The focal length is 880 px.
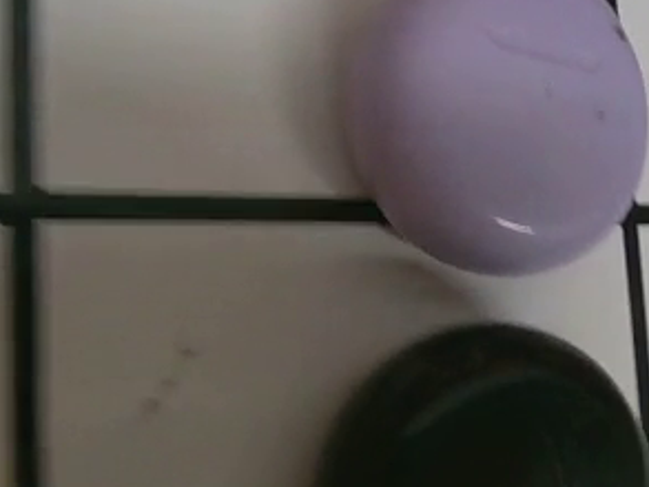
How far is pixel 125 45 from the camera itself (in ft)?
0.391

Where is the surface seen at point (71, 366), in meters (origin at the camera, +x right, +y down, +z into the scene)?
(-0.031, 0.015, 0.111)

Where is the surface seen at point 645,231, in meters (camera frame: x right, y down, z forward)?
(0.058, -0.002, 0.153)

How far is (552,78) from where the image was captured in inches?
4.79

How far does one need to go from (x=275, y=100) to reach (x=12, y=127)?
35 mm

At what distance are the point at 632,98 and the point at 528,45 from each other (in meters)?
0.021

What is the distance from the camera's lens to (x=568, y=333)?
0.470 feet

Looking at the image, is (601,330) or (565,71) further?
(601,330)

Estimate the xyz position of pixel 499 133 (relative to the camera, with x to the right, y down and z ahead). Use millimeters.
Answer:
(24, -15, 117)

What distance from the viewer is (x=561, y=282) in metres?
0.144

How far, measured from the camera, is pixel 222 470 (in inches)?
4.61

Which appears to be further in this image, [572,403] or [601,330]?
[601,330]

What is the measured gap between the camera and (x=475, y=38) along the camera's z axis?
117mm

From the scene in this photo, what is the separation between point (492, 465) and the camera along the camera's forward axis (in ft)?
0.368

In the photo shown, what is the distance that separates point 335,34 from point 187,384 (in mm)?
56

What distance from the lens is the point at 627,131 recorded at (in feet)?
0.421

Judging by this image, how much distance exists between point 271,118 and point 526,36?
3.8 cm

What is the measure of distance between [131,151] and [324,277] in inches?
1.24

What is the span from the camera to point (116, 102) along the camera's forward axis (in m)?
0.118

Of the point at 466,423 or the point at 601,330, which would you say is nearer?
the point at 466,423
